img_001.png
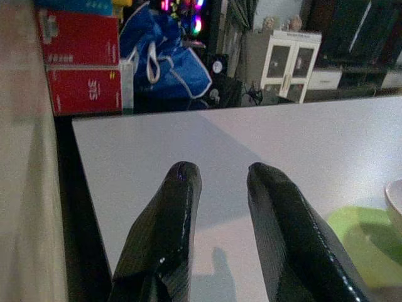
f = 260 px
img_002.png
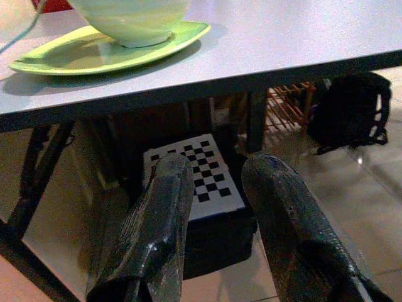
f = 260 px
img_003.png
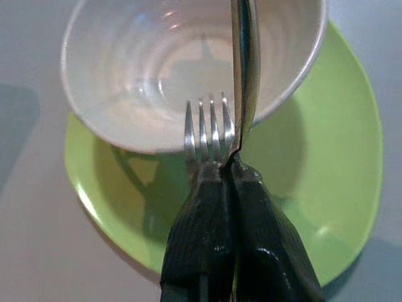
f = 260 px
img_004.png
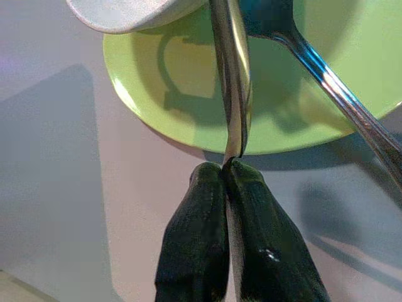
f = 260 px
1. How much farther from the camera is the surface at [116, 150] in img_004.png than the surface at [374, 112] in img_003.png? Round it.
8cm.
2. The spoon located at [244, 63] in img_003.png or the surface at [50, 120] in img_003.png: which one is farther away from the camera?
The surface at [50, 120] in img_003.png.
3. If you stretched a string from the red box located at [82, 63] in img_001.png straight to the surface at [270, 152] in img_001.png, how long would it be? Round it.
Approx. 44cm.
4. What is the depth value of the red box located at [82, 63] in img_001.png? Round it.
Approx. 54cm.
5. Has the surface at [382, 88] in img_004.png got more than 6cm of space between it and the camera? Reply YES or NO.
YES.
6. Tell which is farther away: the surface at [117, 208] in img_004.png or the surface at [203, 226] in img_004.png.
The surface at [117, 208] in img_004.png.
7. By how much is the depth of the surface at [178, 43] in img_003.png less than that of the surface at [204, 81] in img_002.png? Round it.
3cm.
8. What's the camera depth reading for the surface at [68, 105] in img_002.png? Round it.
Approx. 22cm.
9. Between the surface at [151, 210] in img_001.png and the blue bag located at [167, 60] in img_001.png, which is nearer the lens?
The surface at [151, 210] in img_001.png.
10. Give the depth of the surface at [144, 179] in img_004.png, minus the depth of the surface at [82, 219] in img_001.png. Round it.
-11cm.
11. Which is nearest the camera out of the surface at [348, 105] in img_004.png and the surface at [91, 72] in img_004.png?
The surface at [348, 105] in img_004.png.
